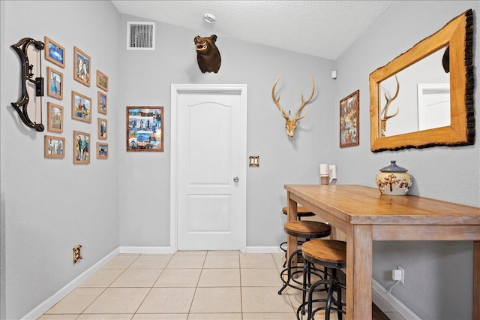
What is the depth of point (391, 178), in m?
1.77
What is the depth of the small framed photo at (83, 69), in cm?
250.6
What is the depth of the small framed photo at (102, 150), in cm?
290.4
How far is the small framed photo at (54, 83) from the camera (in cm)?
211.7
